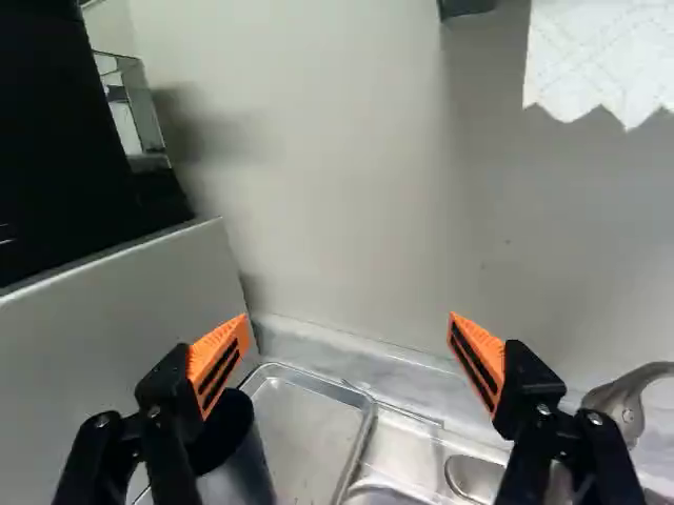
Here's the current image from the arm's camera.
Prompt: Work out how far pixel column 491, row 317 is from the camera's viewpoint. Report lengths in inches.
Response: ~13.6 in

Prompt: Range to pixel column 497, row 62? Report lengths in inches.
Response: ~9.4 in

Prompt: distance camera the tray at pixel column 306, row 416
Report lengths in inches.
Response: ~16.9 in

